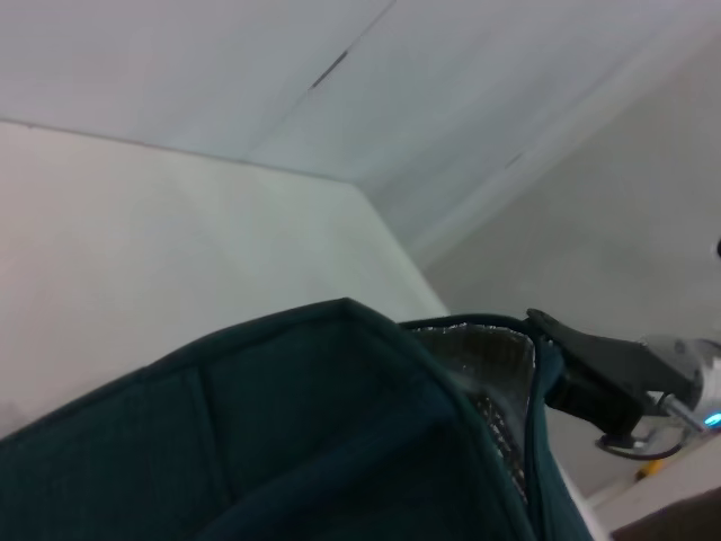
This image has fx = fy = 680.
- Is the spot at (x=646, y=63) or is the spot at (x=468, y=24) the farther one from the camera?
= spot at (x=646, y=63)
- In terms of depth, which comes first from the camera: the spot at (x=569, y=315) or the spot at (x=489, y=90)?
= spot at (x=489, y=90)
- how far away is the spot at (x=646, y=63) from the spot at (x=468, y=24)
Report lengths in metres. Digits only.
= 0.72
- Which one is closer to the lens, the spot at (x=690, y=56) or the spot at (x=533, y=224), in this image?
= spot at (x=690, y=56)
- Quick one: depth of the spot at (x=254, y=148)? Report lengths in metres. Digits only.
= 0.66
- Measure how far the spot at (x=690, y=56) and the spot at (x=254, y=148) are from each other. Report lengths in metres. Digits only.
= 1.18
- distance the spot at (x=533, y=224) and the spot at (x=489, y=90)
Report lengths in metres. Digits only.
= 0.83
